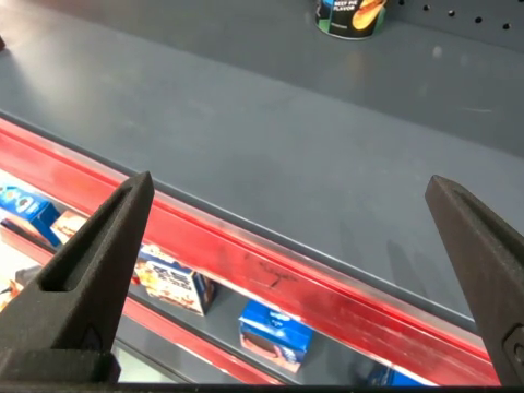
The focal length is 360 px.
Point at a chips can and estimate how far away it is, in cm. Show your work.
Pixel: (349, 16)
Edge pixels: (316, 19), (377, 19)
Apparent span = 377 − 316 = 61 px
Real span ≈ 6.2 cm
Depth = focal length × real span / apparent span = 360 × 6.2 / 61 = 36.6 cm
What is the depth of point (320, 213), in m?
0.241
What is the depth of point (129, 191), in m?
0.110
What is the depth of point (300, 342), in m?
0.478
